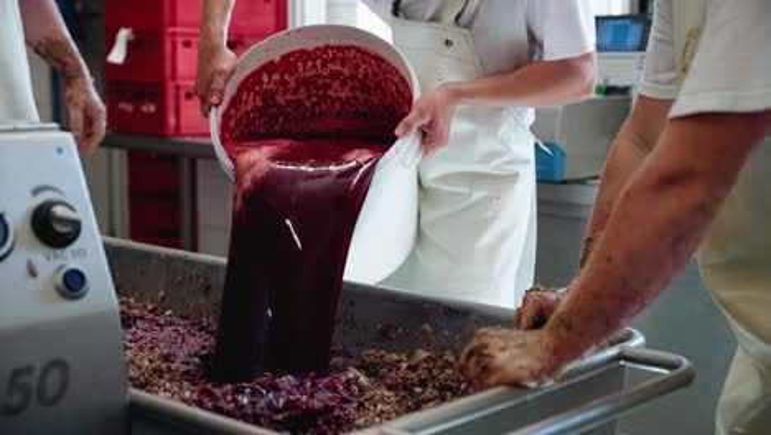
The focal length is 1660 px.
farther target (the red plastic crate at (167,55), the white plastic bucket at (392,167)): The red plastic crate
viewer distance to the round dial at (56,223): 1.72 m
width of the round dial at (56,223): 0.05 m
